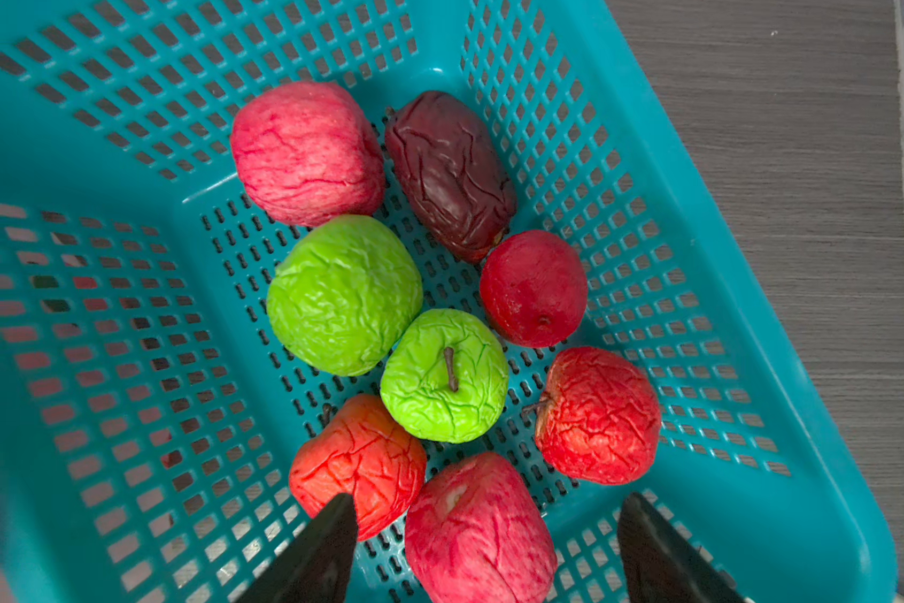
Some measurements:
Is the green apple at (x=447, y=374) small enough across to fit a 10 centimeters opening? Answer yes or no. Yes
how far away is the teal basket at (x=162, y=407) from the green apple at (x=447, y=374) Approx. 13.8 centimeters
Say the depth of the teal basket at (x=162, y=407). Approx. 17.0 centimeters
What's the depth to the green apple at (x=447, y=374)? Approx. 15.9 centimeters
